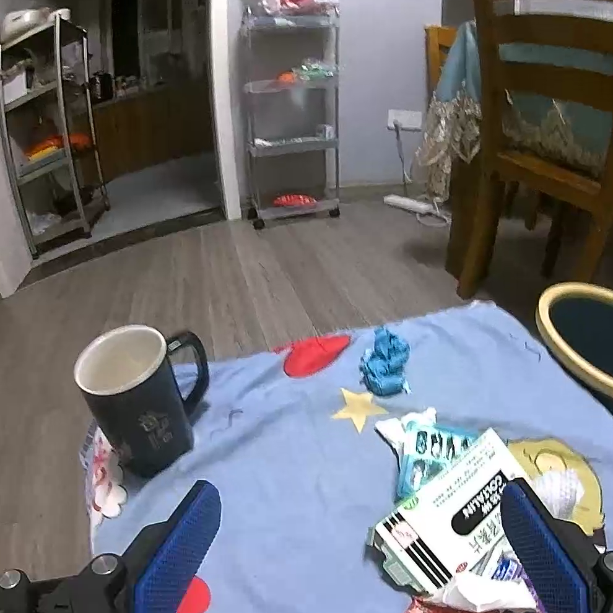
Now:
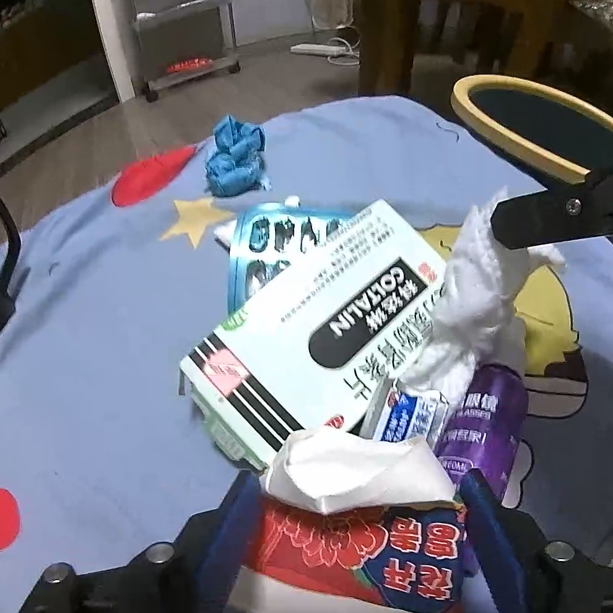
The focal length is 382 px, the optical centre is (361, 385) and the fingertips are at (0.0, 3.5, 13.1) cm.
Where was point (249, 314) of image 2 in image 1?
[418, 501]
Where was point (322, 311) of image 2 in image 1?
[459, 502]
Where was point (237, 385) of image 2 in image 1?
[411, 543]
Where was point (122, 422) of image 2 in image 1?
[312, 553]
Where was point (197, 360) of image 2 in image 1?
[387, 526]
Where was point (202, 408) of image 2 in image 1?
[387, 554]
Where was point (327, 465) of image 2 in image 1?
[479, 588]
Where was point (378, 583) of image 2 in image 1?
out of view
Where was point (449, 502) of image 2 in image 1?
[533, 609]
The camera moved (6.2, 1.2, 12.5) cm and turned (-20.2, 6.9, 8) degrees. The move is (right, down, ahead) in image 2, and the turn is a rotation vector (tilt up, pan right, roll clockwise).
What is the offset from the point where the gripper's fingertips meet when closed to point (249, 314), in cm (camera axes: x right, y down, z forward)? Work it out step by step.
Same point in image 1: (418, 501)
Lens distortion: too large to triangulate
Depth ≈ 15.4 cm
Right of the camera ≈ -4.7 cm
Down from the camera ≈ -3.0 cm
Offset = (right, down, depth) − fingertips = (-4.7, -3.0, 15.4) − (0.0, 3.5, 13.1) = (-4.7, -6.5, 2.3) cm
Would closing now pinch that exact spot? no
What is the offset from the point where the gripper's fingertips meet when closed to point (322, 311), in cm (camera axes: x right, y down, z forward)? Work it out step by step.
Same point in image 1: (459, 502)
Lens distortion: too large to triangulate
Depth ≈ 16.2 cm
Right of the camera = (x − centre x) × depth / focal length = (322 − 361) × 16.2 / 382 = -1.7 cm
Down from the camera = (y − centre y) × depth / focal length = (311 − 385) × 16.2 / 382 = -3.1 cm
Offset = (right, down, depth) − fingertips = (-1.7, -3.1, 16.2) − (0.0, 3.5, 13.1) = (-1.7, -6.6, 3.1) cm
Would closing now pinch that exact spot? no
